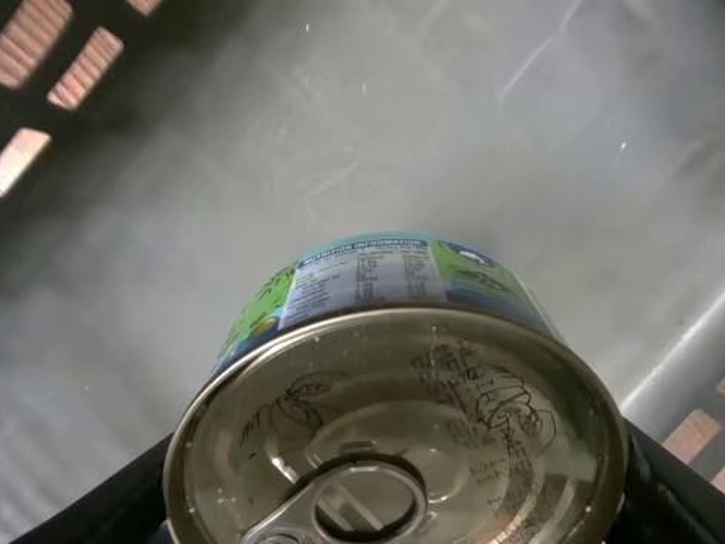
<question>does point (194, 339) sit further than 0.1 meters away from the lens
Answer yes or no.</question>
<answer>yes</answer>
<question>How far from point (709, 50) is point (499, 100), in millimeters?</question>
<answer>about 82 millimeters</answer>
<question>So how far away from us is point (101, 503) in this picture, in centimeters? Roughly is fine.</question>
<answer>about 7 centimeters</answer>
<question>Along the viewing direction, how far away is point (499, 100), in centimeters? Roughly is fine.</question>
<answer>about 18 centimeters</answer>
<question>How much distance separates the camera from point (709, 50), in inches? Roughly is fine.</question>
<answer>about 7 inches</answer>
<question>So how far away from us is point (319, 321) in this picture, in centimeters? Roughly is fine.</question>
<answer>about 7 centimeters</answer>
